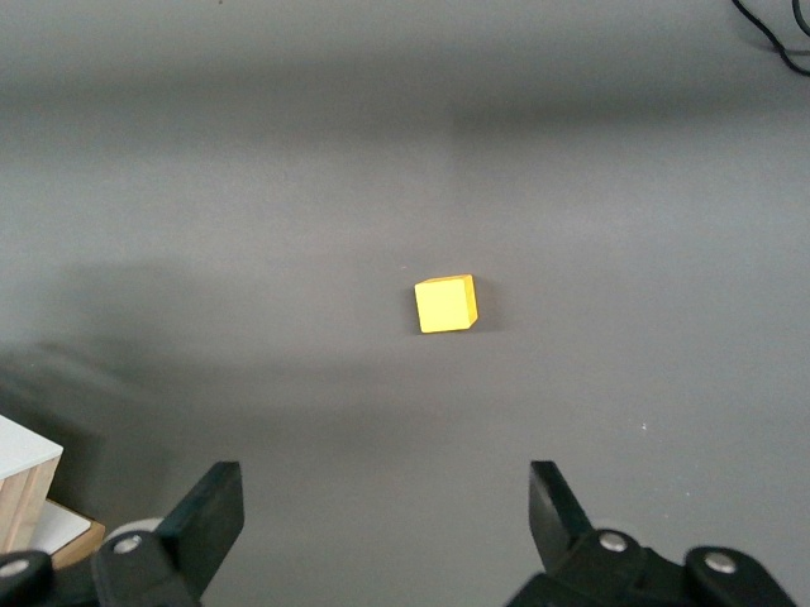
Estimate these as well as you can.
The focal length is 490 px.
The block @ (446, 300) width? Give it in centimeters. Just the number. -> 5.8
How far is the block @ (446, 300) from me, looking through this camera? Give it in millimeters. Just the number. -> 483
